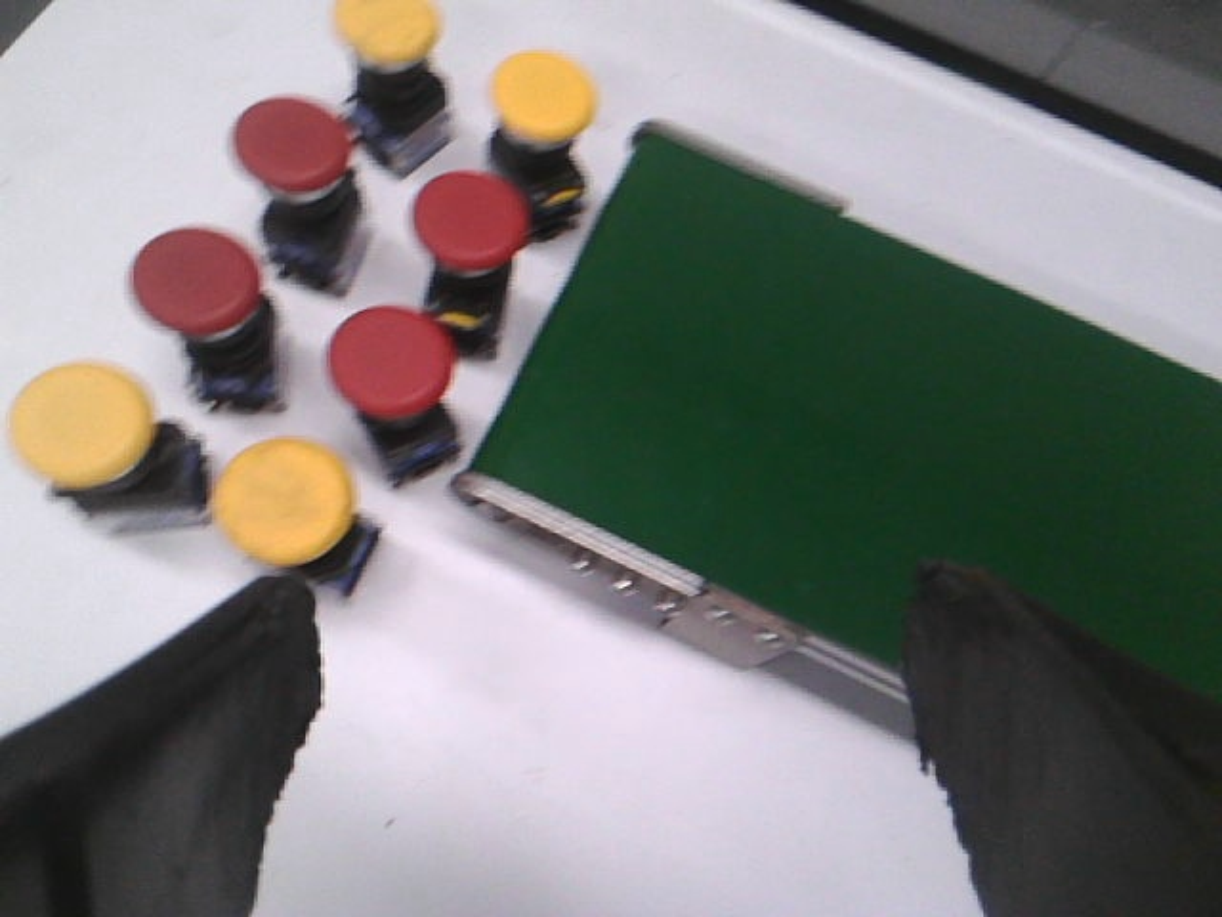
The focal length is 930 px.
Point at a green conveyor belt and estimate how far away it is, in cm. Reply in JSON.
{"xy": [791, 402], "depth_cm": 30.7}
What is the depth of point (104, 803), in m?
0.068
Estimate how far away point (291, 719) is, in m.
0.105
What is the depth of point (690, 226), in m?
0.326
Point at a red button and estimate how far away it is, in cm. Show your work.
Position in the image: (472, 218)
Opposite edges: (415, 221), (527, 221)
Size in pixels = 527 − 415 = 112 px
Actual size ≈ 3.6 cm
Distance from the camera = focal length × actual size / size in pixels = 930 × 3.6 / 112 = 29.9 cm
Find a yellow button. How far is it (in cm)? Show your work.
Position in the image: (83, 428)
Opposite edges: (48, 371), (118, 476)
Size in pixels = √((118 − 48)² + (476 − 371)²) = 126 px
Actual size ≈ 3.8 cm
Distance from the camera = focal length × actual size / size in pixels = 930 × 3.8 / 126 = 28.0 cm
